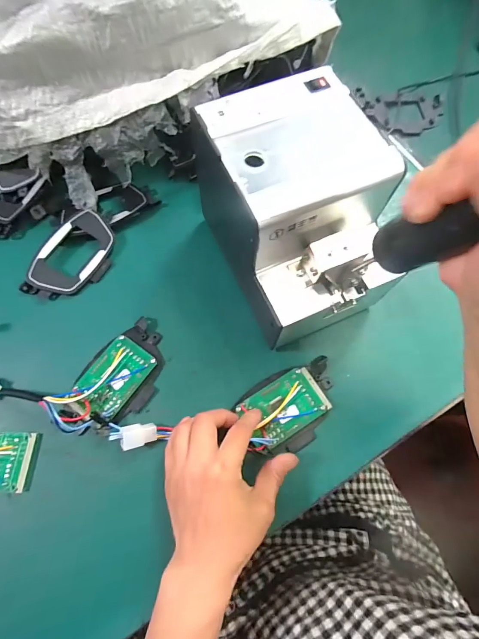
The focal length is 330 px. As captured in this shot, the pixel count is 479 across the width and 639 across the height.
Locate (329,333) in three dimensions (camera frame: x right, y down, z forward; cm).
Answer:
(9.4, 1.4, 34.8)

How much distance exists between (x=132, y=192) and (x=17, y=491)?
12.93 inches

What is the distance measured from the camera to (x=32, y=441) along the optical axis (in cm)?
30.9

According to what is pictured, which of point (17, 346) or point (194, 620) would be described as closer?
point (194, 620)

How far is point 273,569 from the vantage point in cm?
37.6

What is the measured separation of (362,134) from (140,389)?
0.29 meters

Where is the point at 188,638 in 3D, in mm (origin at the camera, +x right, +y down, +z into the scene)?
(-34, 211, 221)

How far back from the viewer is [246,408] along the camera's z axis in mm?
315

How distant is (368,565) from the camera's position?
36.4 centimetres

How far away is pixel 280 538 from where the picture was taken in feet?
1.42

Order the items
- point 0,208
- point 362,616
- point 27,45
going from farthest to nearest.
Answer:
point 0,208 → point 27,45 → point 362,616

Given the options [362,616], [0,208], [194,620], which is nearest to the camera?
[194,620]

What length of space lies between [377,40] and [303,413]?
2.643ft

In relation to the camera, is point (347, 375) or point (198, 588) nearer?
point (198, 588)

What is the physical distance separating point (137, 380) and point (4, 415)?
130mm

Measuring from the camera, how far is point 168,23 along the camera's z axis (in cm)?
29.4

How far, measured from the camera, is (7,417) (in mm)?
319

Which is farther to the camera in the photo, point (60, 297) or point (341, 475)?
point (60, 297)

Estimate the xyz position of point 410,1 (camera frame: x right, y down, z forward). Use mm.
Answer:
(334, -621, 652)

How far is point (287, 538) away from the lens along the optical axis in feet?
1.41

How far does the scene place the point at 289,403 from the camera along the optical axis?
317 millimetres

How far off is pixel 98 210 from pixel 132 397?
213mm

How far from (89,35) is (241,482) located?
391mm
